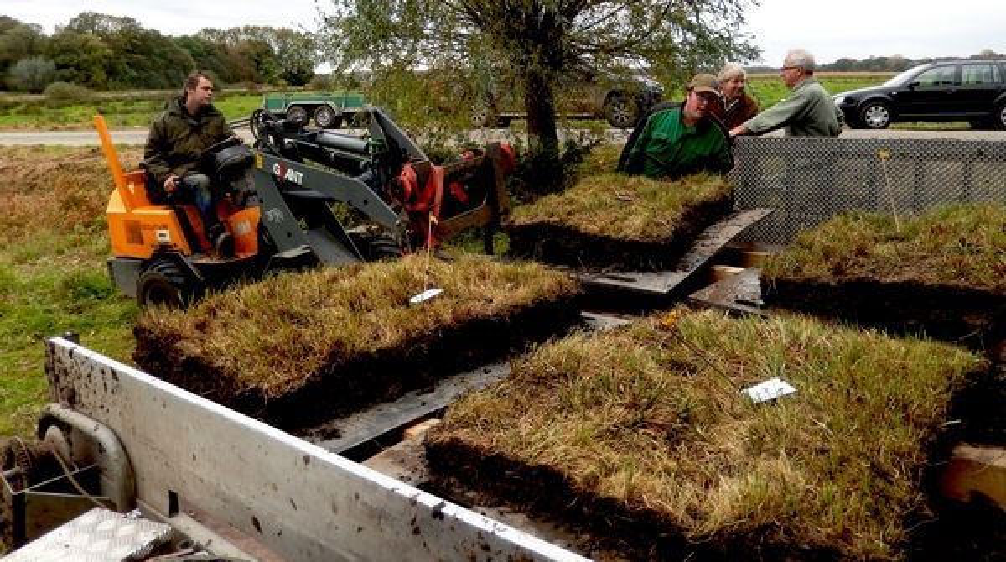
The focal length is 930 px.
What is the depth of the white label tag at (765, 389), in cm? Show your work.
Edge pixels: (746, 397), (790, 383)
Physical size ≈ 12.2 cm
Apparent size = √((790 - 746)² + (397 - 383)²) = 46 px
Distance = focal length × physical size / apparent size = 930 × 12.2 / 46 = 246.7 cm
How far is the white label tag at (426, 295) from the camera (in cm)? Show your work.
Edge pixels: (409, 303), (442, 288)
Physical size ≈ 13.3 cm
Apparent size = √((442 - 409)² + (303 - 288)²) = 36 px
Distance = focal length × physical size / apparent size = 930 × 13.3 / 36 = 343.6 cm
